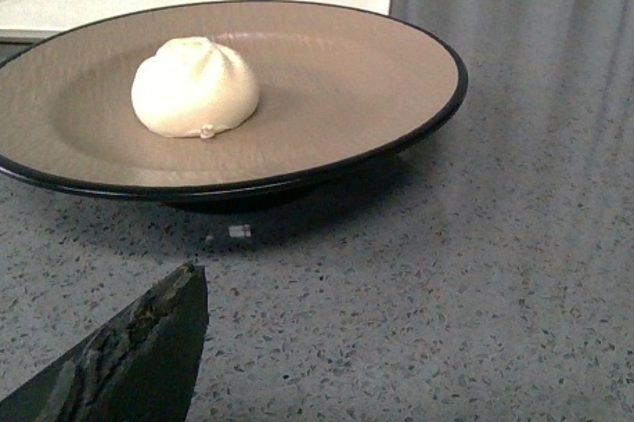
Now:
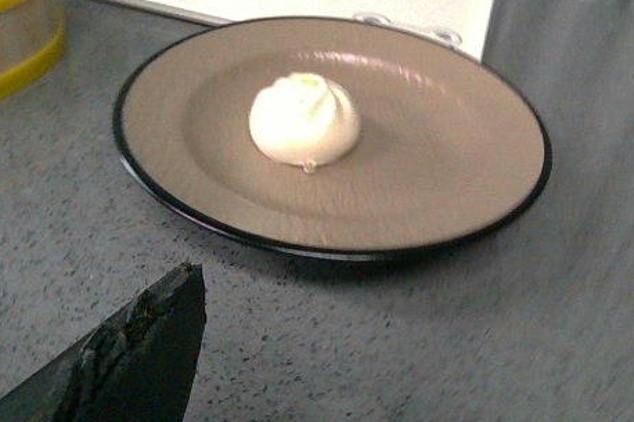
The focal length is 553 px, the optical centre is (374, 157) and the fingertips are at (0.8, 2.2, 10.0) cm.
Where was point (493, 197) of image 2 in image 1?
[409, 119]
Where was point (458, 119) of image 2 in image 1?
[367, 69]
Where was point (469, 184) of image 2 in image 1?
[384, 116]
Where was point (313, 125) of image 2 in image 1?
[201, 84]
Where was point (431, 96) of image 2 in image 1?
[336, 55]
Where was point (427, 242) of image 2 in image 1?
[338, 161]
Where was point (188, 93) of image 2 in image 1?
[59, 86]
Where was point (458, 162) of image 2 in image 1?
[371, 103]
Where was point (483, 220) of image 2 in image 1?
[399, 136]
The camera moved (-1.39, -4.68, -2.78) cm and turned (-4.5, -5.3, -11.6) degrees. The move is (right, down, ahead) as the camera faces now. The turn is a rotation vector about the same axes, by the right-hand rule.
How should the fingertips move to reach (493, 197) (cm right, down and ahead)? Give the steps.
In image 1: (409, 119)
Lens distortion: small
Corrected for the turn = (409, 119) rotated by (4.5, 5.3, 11.6) degrees = (473, 88)
Shift in y = 88 - 197 = -109 px
Pixels from centre = 88 - 157 = -69 px
Depth = (focal length * move down - pixels from centre * move ahead) / shift = (553 * (-4.68) - (-69) * (-2.78)) / (-109) = (-2588.04 - 191.82) / (-109) = -2779.86 / (-109) = 25.5 cm
Right of the camera = (x - centre x) * depth / focal length = (493 - 374) * 25.5 / 553 = 5.5 cm
Down from the camera = (y - centre y) * depth / focal length = (197 - 157) * 25.5 / 553 = 1.8 cm
Offset = (right, down, depth) - fingertips = (5.5, 1.8, 25.5) - (0.8, 2.2, 10.0) = (4.7, -0.4, 15.5) cm
Between the fingers? no
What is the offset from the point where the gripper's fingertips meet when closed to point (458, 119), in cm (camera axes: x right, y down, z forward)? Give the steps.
In image 1: (367, 69)
Lens distortion: small
Corrected for the turn = (367, 69) rotated by (4.5, 5.3, 11.6) degrees = (441, 29)
Shift in y = 29 - 119 = -90 px
Pixels from centre = 29 - 157 = -128 px
Depth = (focal length * move down - pixels from centre * move ahead) / shift = (553 * (-4.68) - (-128) * (-2.78)) / (-90) = (-2588.04 - 355.84) / (-90) = -2943.88 / (-90) = 32.7 cm
Right of the camera = (x - centre x) * depth / focal length = (458 - 374) * 32.7 / 553 = 5.0 cm
Down from the camera = (y - centre y) * depth / focal length = (119 - 157) * 32.7 / 553 = -2.2 cm
Offset = (right, down, depth) - fingertips = (5.0, -2.2, 32.7) - (0.8, 2.2, 10.0) = (4.2, -4.4, 22.7) cm
Between the fingers? no
